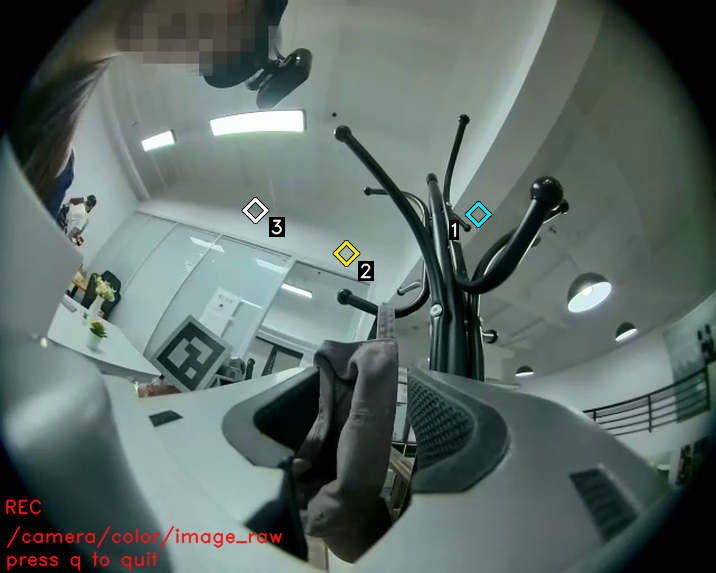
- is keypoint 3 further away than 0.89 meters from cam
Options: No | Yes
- Yes
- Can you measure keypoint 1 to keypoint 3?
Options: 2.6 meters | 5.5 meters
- 2.6 meters
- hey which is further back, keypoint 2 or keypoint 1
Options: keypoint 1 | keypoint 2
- keypoint 2
